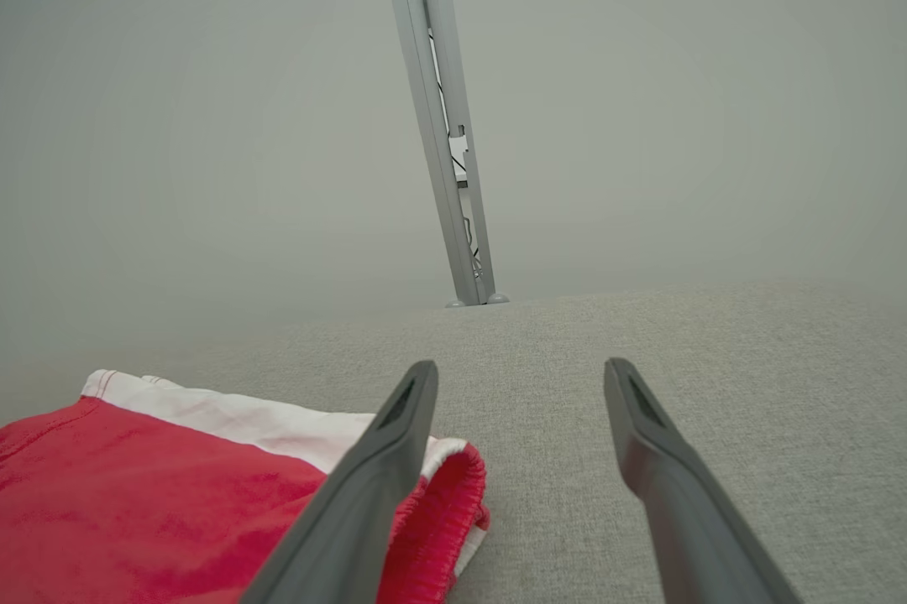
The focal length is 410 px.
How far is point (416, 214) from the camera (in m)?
0.633
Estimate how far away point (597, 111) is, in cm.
56.9
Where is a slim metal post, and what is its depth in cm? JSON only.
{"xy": [448, 168], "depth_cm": 60.6}
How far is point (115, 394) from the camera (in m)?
0.272
